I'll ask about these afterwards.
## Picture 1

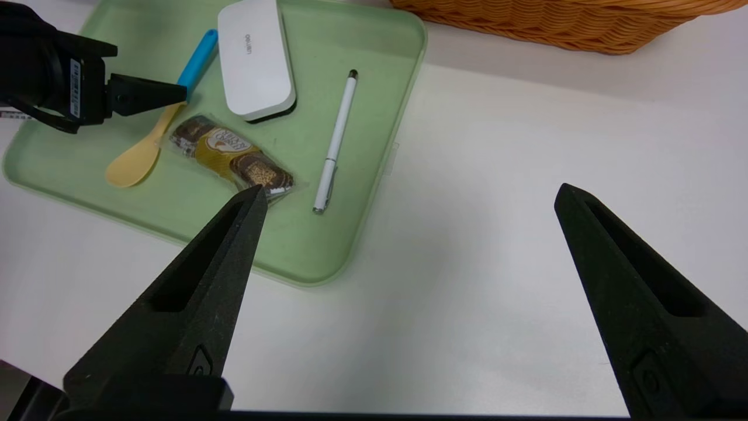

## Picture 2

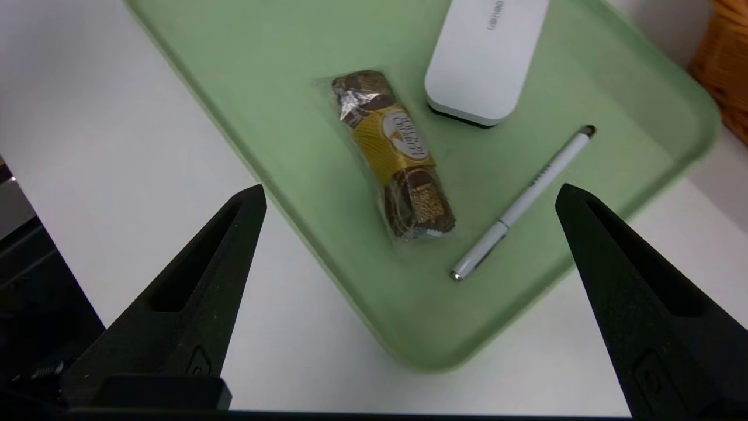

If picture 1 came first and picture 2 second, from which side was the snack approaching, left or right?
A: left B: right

A

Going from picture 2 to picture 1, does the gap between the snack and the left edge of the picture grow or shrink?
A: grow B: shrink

B

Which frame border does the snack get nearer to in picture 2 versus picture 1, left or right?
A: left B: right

B

